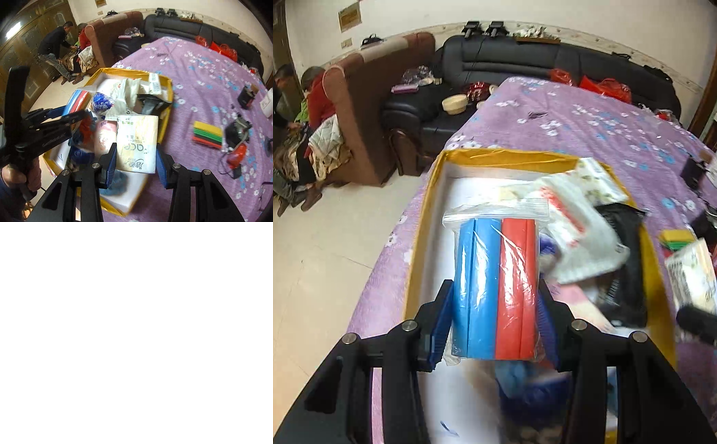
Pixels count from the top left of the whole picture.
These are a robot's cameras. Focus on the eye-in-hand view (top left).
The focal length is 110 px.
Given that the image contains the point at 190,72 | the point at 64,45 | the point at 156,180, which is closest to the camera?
the point at 156,180

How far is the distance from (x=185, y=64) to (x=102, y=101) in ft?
1.123

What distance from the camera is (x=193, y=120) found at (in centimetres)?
22.5

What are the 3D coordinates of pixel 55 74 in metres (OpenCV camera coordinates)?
(-2.168, -1.167, 2.062)

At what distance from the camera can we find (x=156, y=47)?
0.427 metres

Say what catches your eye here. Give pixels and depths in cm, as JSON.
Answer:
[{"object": "purple bench", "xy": [196, 96], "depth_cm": 25.8}, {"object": "purple tablecloth", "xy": [205, 71], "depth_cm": 30.8}, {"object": "yellow box", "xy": [170, 90], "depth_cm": 22.7}, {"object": "tissue pack", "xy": [137, 141], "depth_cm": 10.9}]

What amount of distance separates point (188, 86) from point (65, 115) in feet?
1.048

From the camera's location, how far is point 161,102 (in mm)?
192

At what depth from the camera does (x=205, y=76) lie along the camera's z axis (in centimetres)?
29.3

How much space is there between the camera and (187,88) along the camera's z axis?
0.276 m

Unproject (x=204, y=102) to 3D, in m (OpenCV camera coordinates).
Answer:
(0.194, -0.042, 0.243)

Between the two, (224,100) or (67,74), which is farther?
(67,74)

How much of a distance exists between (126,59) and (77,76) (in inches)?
70.06

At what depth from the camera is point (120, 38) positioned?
1087mm

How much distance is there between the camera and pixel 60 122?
0.383ft

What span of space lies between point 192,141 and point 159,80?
159 mm

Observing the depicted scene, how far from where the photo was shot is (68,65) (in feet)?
5.566
